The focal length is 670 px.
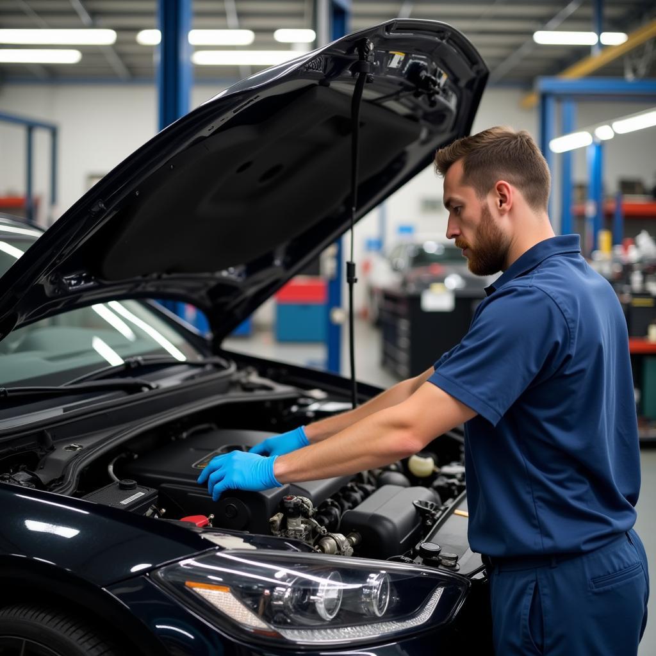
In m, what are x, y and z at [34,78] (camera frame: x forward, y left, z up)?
(13.69, 5.99, 5.09)

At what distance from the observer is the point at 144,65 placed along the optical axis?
13078 mm

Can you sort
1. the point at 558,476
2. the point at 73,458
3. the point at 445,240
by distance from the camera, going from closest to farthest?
the point at 558,476 < the point at 73,458 < the point at 445,240

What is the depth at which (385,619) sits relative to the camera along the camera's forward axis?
1.18 meters

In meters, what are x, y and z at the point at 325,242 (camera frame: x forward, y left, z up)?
(2.40, 0.01, 0.31)

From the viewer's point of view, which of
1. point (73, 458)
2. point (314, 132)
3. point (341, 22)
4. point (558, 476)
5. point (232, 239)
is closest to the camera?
point (558, 476)

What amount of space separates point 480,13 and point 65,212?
1036cm

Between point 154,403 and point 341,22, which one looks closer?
point 154,403

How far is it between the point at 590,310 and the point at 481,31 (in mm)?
11222

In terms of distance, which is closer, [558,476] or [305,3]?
[558,476]

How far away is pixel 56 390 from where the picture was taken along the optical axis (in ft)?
5.57

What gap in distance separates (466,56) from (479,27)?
10205 millimetres

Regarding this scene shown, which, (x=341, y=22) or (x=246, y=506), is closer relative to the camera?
(x=246, y=506)

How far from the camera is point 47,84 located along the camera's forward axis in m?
13.8

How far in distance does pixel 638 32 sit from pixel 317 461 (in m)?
9.87

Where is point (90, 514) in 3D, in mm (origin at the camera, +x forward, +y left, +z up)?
(1215, 431, -338)

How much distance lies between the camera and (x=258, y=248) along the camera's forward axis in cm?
234

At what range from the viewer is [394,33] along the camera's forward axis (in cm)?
151

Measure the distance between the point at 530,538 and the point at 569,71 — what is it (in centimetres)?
1185

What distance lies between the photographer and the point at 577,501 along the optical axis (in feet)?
3.87

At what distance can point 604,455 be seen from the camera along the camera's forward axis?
1.19 metres

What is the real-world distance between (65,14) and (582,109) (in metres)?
10.5

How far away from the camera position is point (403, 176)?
2.27 metres
